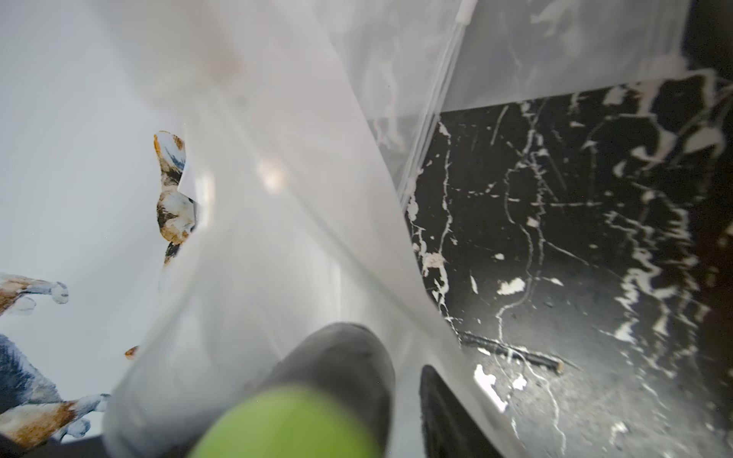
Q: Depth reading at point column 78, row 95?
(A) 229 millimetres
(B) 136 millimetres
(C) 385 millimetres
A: C
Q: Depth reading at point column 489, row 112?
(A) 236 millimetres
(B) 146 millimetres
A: B
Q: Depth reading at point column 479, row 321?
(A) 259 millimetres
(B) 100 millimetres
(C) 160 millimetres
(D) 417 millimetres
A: C
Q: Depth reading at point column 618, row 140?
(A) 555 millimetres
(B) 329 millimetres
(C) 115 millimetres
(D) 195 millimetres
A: C
